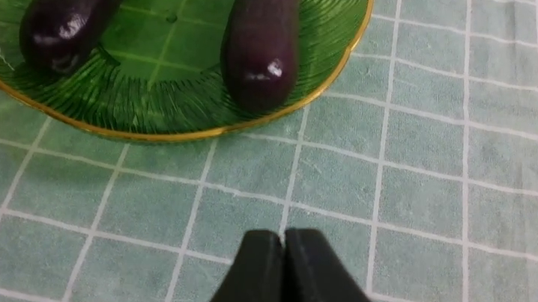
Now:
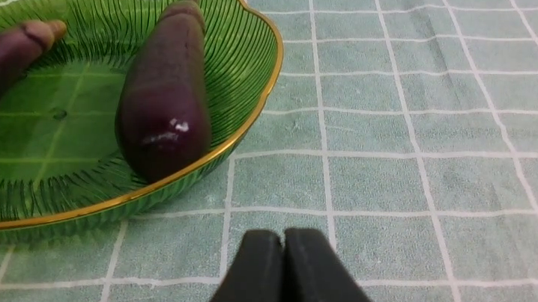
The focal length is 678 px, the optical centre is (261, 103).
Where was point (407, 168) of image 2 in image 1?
[454, 134]
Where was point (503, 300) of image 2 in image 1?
[500, 266]
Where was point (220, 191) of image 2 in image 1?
[296, 123]
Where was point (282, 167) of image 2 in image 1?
[351, 110]
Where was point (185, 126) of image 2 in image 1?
[279, 72]
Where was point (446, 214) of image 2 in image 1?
[475, 183]
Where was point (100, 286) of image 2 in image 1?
[195, 186]
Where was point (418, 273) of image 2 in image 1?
[440, 229]
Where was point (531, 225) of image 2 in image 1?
out of view
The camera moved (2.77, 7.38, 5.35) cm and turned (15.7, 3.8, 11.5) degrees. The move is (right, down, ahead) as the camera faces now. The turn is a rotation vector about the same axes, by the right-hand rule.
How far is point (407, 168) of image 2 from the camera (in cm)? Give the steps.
Same point in image 1: (454, 134)
Lens distortion: small
Corrected for the turn = (454, 134) rotated by (-15.7, -3.8, -11.5) degrees = (435, 287)
Parallax in y = 287 - 168 = 119 px
Pixels from centre = 287 - 103 = 184 px
Depth = (focal length * move down - pixels from centre * move ahead) / parallax = (678 * 7.38 - 184 * 5.35) / 119 = (5003.64 - 984.4) / 119 = 4019.24 / 119 = 33.8 cm
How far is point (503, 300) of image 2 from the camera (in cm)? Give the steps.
Same point in image 1: (500, 266)
Lens distortion: small
Corrected for the turn = (500, 266) rotated by (-15.7, -3.8, -11.5) degrees = (521, 421)
Parallax in y = 421 - 300 = 121 px
Pixels from centre = 421 - 103 = 318 px
Depth = (focal length * move down - pixels from centre * move ahead) / parallax = (678 * 7.38 - 318 * 5.35) / 121 = (5003.64 - 1701.3) / 121 = 3302.34 / 121 = 27.3 cm
